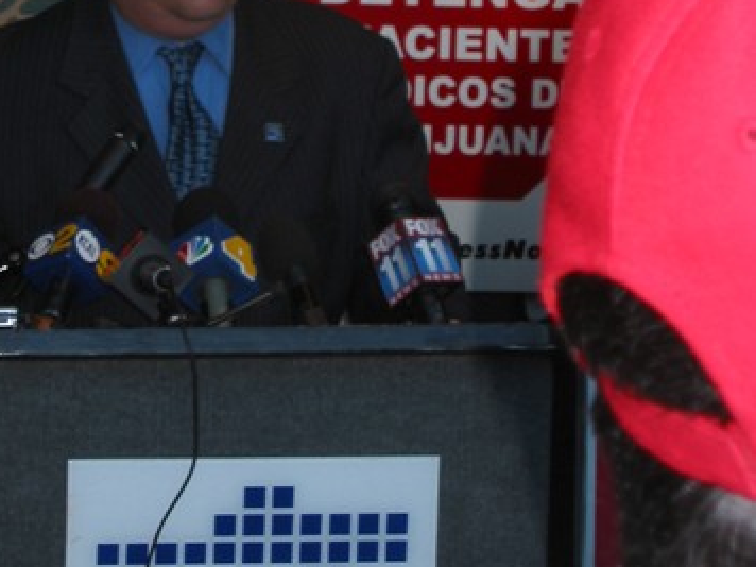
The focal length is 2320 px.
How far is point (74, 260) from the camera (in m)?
2.74
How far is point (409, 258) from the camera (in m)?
2.83
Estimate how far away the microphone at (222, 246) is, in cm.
280.5
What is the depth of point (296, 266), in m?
2.95
